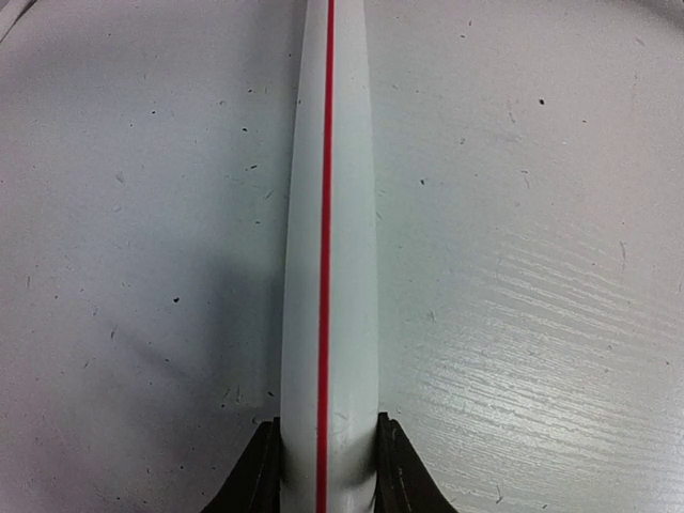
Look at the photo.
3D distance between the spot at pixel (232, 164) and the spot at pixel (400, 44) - 0.091 metres
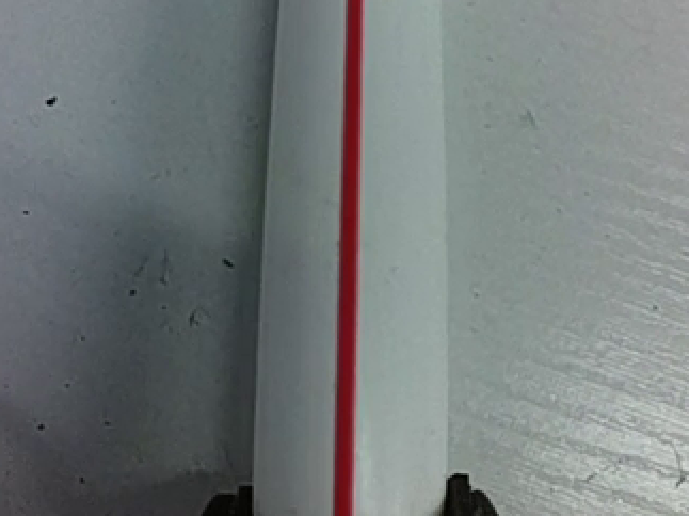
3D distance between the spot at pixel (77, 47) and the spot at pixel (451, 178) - 0.071 metres
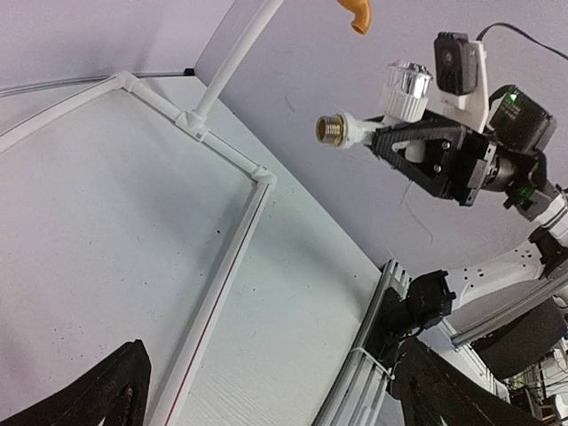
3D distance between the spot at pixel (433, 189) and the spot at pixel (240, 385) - 0.314 metres
